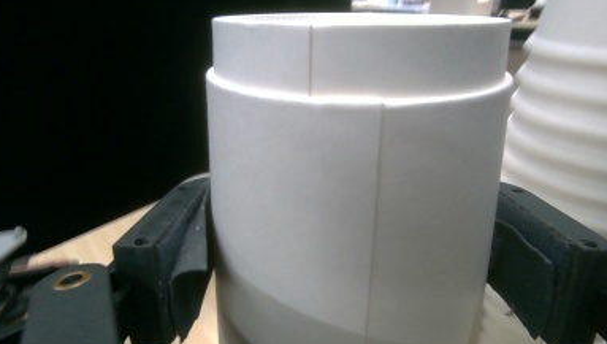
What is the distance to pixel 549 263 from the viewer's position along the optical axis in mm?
66

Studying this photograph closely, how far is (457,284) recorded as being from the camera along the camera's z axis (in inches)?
2.60

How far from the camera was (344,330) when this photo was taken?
0.063 m

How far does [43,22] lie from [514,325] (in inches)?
30.61

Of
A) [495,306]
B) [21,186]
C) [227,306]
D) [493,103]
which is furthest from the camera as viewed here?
[21,186]

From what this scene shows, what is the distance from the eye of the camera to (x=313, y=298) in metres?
0.062

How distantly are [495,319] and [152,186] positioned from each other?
2.488 ft

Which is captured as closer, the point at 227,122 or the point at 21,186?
the point at 227,122

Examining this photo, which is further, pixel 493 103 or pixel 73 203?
pixel 73 203

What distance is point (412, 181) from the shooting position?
5.4 centimetres

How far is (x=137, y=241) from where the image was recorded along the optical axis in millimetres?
65

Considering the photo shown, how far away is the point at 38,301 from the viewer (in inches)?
2.19

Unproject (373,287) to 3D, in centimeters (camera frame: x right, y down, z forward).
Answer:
(1.2, 2.0, 6.0)

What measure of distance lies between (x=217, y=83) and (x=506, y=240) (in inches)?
2.81

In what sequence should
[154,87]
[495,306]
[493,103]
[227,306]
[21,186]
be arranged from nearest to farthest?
1. [493,103]
2. [227,306]
3. [495,306]
4. [21,186]
5. [154,87]

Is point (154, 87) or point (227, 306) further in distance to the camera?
point (154, 87)

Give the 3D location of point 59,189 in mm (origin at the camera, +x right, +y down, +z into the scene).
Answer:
(-468, 34, 668)

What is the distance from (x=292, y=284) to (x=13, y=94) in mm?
738

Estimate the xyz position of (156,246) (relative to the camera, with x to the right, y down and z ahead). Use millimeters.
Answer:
(-27, 14, 63)

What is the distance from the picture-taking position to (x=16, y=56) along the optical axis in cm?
58.2

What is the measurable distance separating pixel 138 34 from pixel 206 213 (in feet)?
2.495

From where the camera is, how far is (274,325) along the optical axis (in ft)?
0.221

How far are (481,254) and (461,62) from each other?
0.039 metres
